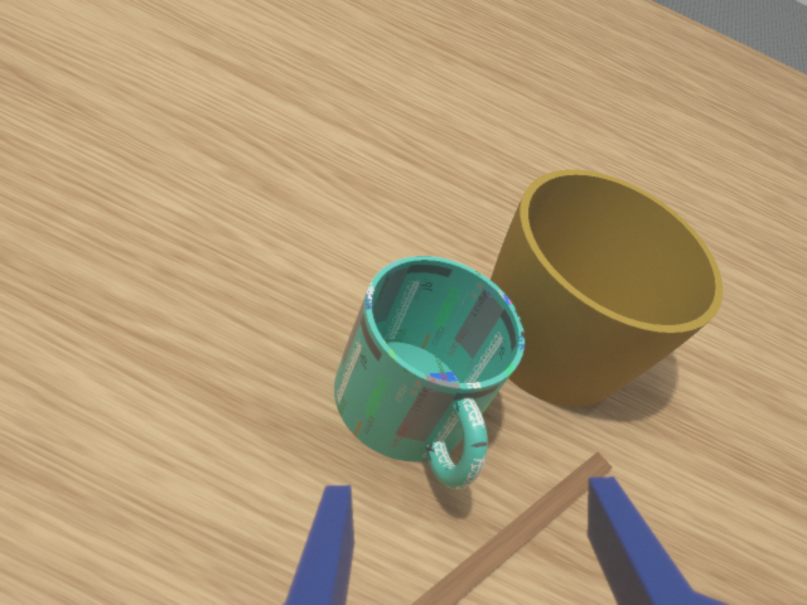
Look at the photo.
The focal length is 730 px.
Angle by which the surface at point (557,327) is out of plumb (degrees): 6
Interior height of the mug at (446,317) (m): 0.06
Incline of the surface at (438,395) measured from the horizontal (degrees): 90
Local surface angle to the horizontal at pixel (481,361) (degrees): 89
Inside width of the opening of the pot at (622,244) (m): 0.10
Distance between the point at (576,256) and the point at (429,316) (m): 0.12
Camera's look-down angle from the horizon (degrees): 46
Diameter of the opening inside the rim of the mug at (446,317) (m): 0.07
